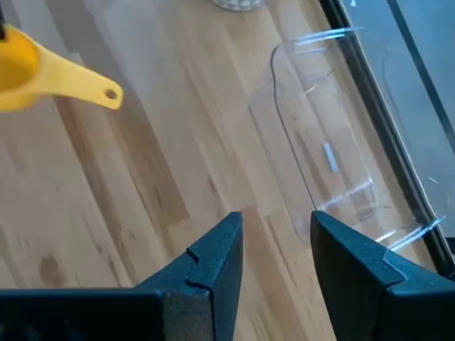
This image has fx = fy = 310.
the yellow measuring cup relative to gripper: 0.23 metres to the left, 0.04 metres up, 0.18 metres forward
